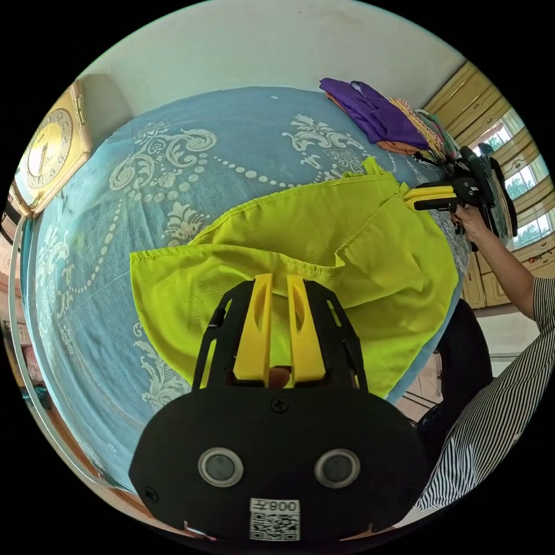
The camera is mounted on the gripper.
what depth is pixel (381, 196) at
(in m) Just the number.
0.307
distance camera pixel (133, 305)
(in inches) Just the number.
7.3
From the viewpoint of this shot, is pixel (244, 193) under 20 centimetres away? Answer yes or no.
No.
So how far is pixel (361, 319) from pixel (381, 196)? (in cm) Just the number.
29.4
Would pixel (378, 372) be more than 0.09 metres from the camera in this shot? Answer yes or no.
Yes.
